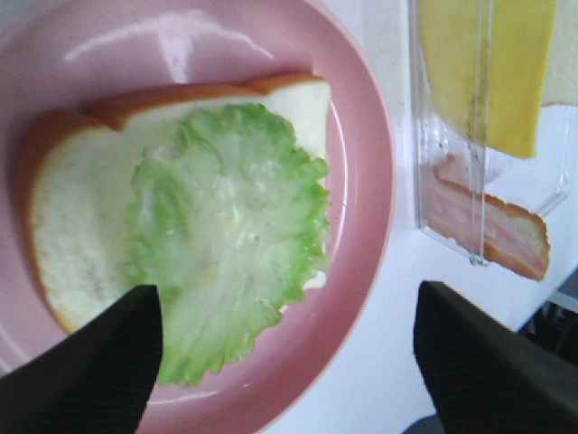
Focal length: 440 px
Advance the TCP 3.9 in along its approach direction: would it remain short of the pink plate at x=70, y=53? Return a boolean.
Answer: False
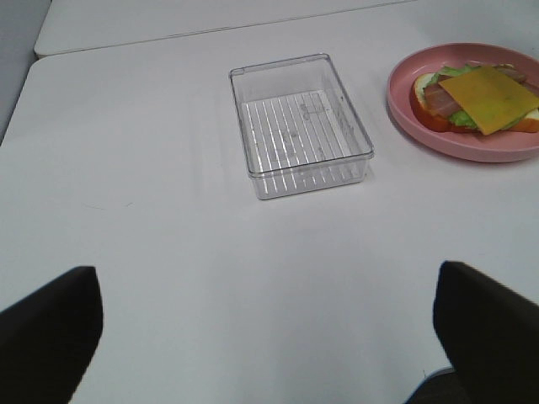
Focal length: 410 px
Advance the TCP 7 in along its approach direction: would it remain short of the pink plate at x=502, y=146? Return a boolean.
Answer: True
